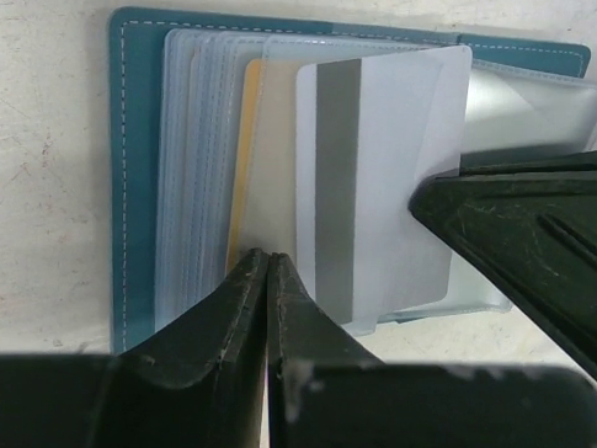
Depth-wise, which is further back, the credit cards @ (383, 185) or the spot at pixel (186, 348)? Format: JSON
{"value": "credit cards @ (383, 185)"}

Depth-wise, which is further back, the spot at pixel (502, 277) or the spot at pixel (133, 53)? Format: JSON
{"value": "spot at pixel (502, 277)"}

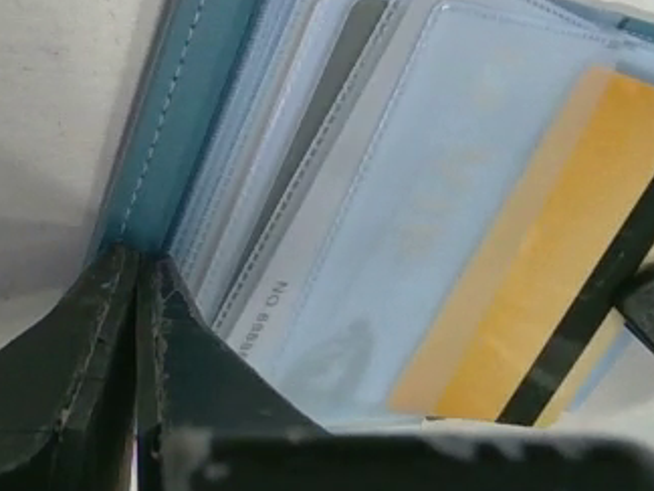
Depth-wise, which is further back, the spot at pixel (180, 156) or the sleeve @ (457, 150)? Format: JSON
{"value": "sleeve @ (457, 150)"}

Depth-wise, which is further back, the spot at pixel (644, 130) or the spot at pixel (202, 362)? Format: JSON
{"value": "spot at pixel (644, 130)"}

